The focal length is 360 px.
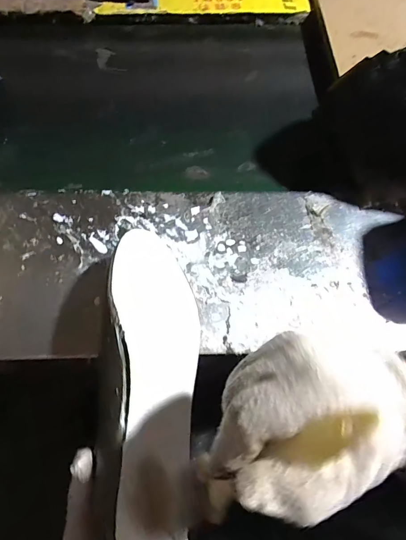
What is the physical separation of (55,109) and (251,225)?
37.9cm

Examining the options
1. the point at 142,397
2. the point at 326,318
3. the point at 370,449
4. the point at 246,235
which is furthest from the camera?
the point at 246,235

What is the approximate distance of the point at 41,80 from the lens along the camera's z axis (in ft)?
1.888

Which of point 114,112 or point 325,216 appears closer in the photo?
point 325,216

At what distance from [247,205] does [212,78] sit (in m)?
0.288

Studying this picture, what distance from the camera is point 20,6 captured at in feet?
2.126

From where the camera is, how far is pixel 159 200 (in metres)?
0.469

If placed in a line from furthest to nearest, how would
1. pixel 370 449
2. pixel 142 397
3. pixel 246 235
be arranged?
pixel 246 235 → pixel 142 397 → pixel 370 449

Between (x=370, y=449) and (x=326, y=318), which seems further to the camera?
(x=326, y=318)

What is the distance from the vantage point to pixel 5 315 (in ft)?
1.229

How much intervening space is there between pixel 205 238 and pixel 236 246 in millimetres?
40

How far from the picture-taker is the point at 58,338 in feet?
1.211

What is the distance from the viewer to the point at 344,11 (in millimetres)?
685

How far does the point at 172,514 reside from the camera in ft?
0.770

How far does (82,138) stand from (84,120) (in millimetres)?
32

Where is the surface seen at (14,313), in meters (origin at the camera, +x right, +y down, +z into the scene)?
(-0.202, 0.046, 0.377)

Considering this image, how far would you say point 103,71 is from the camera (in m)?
0.595

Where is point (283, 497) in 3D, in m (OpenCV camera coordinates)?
(0.036, 0.102, 0.173)

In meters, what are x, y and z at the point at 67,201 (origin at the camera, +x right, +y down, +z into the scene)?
(-0.179, -0.090, 0.454)

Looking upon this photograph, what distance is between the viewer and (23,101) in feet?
1.809

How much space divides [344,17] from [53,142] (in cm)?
61.3

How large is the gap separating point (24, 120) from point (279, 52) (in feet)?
1.592

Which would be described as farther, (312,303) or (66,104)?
(66,104)
